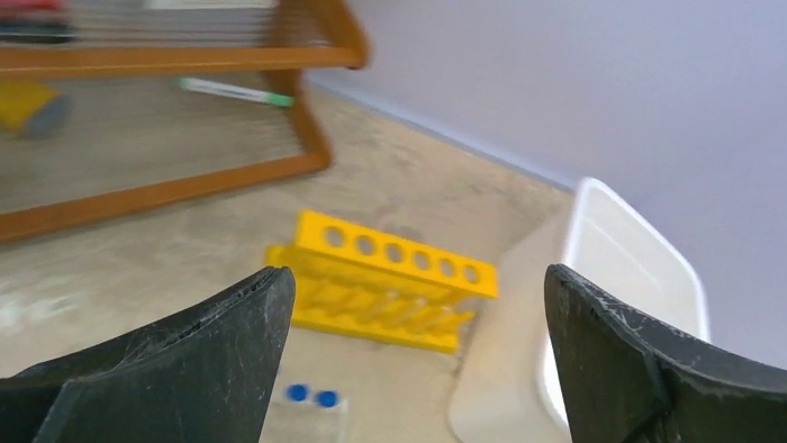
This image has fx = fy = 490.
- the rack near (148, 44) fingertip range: 12.8 in
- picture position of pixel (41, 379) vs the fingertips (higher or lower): lower
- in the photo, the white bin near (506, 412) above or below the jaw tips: below
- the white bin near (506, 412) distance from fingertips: 13.5 in
